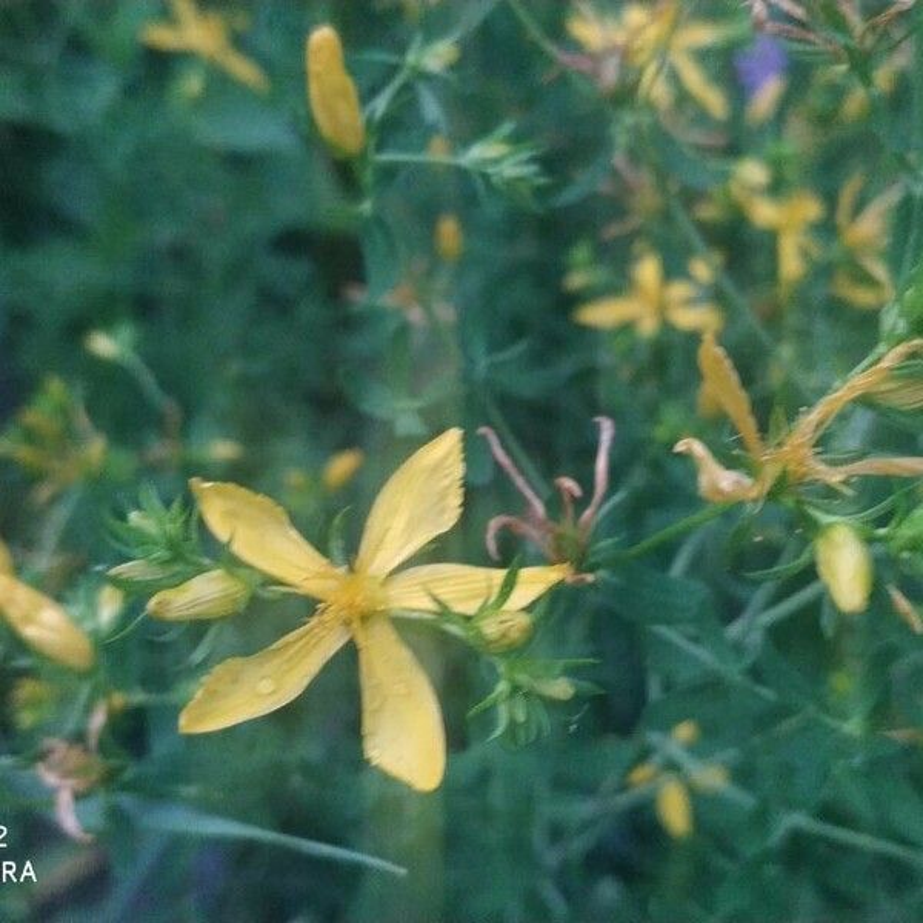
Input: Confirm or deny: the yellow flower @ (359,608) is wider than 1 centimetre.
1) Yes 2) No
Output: 1
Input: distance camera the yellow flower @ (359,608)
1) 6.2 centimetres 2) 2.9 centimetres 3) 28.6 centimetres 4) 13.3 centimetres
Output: 4
